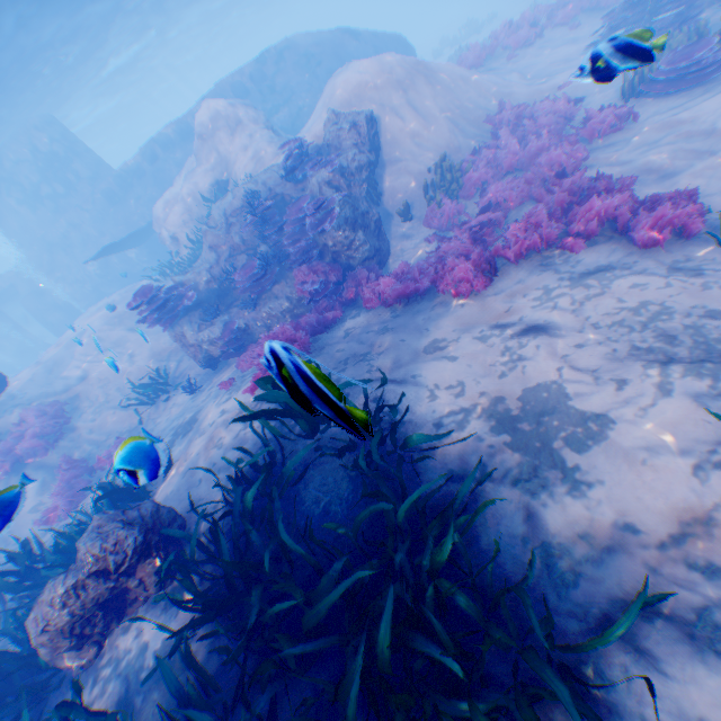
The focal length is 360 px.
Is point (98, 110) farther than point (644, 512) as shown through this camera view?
Yes

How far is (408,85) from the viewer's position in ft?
37.9

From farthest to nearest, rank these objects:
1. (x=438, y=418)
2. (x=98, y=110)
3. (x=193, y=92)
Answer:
(x=193, y=92)
(x=98, y=110)
(x=438, y=418)

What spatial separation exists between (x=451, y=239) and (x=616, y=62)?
463cm

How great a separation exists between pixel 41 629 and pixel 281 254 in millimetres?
8893

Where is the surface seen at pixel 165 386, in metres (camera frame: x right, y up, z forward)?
(-6.35, -0.86, 11.70)

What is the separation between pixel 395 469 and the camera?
441 cm

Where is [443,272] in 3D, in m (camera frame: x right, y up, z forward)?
(1.58, 1.68, 6.86)

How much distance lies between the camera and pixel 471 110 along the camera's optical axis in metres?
12.1

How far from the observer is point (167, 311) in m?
10.6

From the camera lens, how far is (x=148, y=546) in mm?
4453

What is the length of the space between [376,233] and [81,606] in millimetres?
9747

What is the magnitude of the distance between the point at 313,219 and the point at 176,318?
5.37 metres

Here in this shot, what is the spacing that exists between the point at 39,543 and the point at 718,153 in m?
14.8

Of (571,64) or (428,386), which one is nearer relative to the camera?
(428,386)

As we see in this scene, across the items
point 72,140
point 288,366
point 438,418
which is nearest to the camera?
point 288,366

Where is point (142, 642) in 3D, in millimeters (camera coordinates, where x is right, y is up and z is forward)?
(-2662, -3446, 4402)

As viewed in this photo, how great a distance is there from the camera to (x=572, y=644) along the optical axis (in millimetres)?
2801

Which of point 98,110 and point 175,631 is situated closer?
point 175,631

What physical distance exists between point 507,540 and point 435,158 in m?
11.4

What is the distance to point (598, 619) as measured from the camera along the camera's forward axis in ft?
9.82

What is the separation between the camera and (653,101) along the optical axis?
9.06 meters

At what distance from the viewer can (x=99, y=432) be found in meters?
11.5
